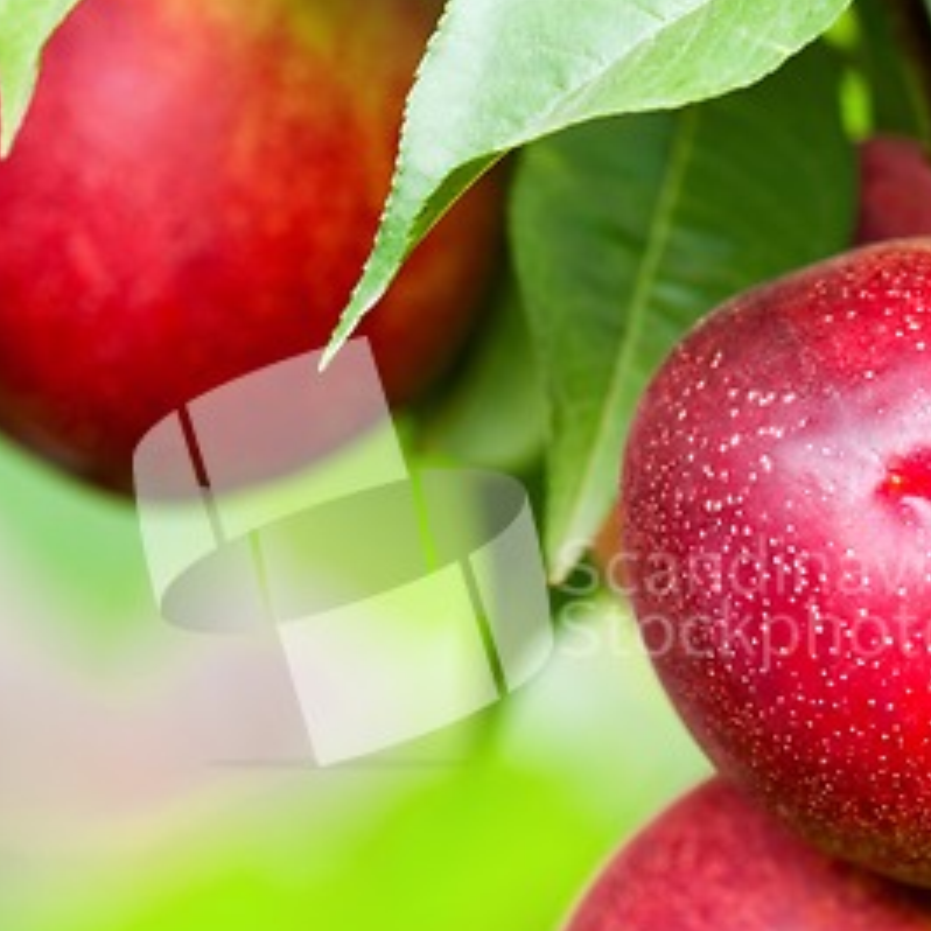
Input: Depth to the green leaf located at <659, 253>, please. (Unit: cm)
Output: 49.6 cm
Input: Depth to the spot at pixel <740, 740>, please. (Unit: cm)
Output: 42.7 cm
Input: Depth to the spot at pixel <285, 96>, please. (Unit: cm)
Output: 50.3 cm
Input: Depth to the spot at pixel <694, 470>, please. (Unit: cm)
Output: 42.1 cm
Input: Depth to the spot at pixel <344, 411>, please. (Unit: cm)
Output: 52.5 cm
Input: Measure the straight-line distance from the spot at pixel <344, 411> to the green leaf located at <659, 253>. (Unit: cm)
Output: 5.1 cm
